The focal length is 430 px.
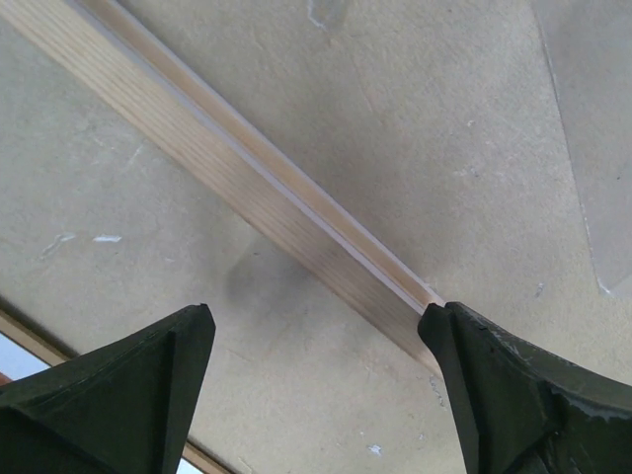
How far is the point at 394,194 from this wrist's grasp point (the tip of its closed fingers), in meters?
0.049

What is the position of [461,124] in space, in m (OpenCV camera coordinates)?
(0.049, -0.038, 0.140)

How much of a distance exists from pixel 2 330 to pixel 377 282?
14.5cm

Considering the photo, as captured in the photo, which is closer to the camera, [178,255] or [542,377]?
[542,377]

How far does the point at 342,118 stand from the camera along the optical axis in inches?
5.52

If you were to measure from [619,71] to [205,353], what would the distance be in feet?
0.543

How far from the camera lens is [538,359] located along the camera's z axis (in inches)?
3.48

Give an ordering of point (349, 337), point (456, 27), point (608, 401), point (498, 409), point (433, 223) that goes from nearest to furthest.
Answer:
point (608, 401)
point (498, 409)
point (456, 27)
point (433, 223)
point (349, 337)

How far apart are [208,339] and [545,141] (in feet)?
0.441

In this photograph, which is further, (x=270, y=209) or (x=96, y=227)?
(x=96, y=227)

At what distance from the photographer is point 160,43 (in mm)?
133

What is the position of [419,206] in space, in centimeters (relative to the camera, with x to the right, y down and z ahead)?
(3.8, -1.1, 15.2)

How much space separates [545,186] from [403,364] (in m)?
0.092

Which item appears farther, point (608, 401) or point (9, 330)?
point (9, 330)

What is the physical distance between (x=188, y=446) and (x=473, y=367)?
143 millimetres

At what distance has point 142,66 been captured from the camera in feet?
0.395

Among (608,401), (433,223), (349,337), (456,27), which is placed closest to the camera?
(608,401)

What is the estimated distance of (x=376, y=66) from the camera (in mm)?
134

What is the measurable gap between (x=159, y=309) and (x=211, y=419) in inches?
2.34

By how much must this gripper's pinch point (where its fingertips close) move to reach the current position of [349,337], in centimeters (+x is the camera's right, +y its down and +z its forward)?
(1.0, 1.5, 2.6)

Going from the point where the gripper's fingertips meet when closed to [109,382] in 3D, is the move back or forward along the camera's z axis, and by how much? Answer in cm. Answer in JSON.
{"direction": "back", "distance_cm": 6.2}

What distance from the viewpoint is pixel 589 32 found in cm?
12.8

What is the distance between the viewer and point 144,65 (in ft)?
0.397

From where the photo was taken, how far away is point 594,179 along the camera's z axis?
0.480ft

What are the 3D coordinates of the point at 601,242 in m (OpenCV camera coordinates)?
(0.111, 0.002, 0.156)

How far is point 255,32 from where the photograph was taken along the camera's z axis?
0.131 metres

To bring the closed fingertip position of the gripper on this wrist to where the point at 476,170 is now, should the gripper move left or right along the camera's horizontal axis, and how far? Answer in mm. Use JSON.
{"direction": "right", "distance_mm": 53}
